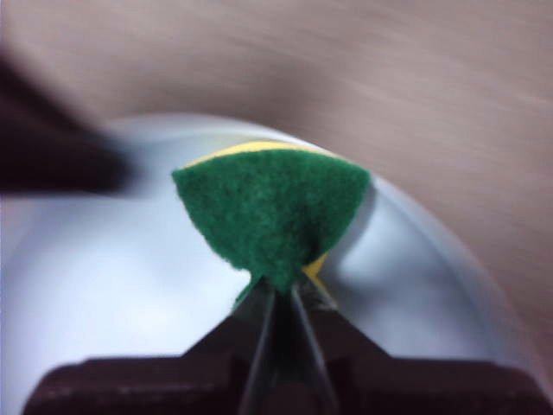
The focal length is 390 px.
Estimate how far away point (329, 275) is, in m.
0.24
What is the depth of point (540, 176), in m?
0.27
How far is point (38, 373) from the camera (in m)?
0.22
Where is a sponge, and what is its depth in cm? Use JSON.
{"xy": [271, 205], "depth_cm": 12.7}
